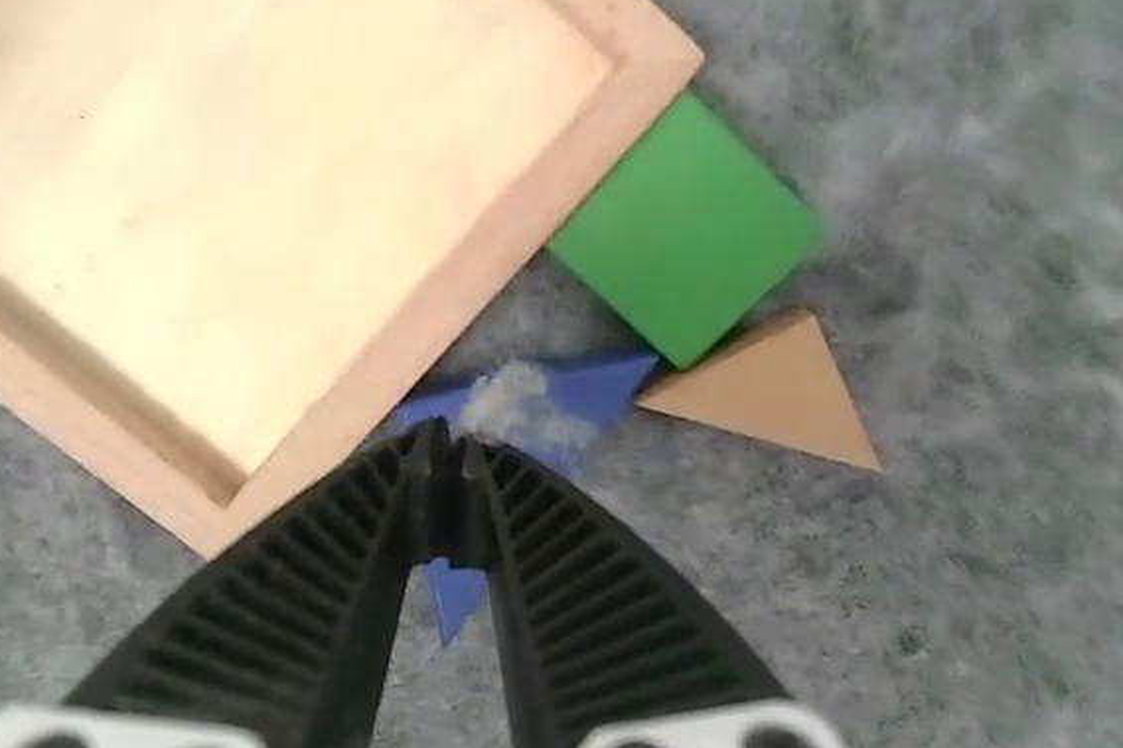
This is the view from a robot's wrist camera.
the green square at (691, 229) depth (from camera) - 16.0 centimetres
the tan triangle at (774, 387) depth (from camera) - 16.3 centimetres
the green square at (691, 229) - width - 3.6 centimetres
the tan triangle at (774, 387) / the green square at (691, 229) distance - 3.3 centimetres
